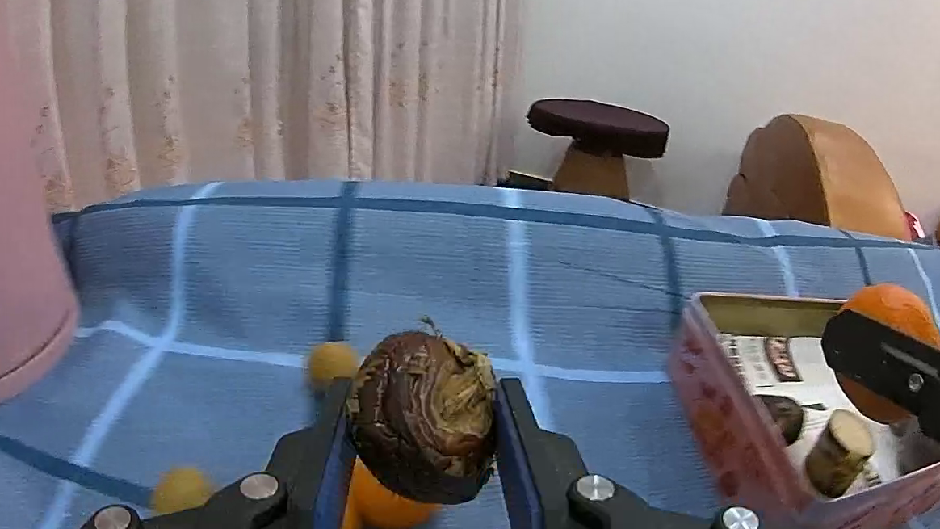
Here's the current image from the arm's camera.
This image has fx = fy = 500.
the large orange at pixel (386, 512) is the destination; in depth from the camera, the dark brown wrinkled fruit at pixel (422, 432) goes farther
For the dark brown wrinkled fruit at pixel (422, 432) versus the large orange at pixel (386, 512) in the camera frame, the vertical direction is up.
